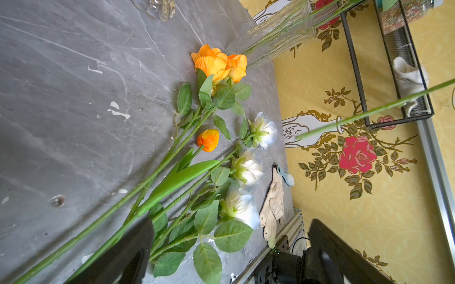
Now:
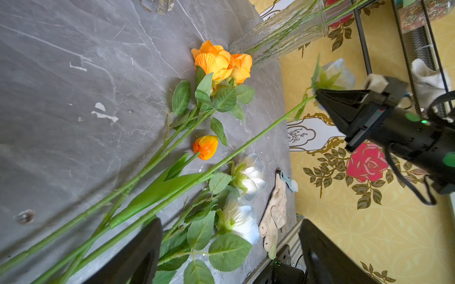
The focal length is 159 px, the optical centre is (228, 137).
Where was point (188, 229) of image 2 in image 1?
[194, 216]
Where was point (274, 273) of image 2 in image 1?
[274, 261]
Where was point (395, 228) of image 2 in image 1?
[385, 215]
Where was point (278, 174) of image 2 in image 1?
[275, 168]
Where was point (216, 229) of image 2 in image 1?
[220, 217]
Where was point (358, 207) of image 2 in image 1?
[351, 198]
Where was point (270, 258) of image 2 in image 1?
[270, 247]
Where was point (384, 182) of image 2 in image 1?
[374, 172]
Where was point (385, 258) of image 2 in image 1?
[377, 243]
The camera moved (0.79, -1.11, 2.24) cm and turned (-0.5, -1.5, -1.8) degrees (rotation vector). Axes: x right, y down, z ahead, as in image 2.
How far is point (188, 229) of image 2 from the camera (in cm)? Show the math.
Same point in image 1: (194, 216)
Lens distortion: small, but non-square pixels can throw off triangulation
Estimated depth ≈ 22.2 cm
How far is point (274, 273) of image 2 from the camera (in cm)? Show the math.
Same point in image 1: (274, 261)
Lens distortion: small, but non-square pixels can throw off triangulation
Estimated depth ≈ 37.5 cm
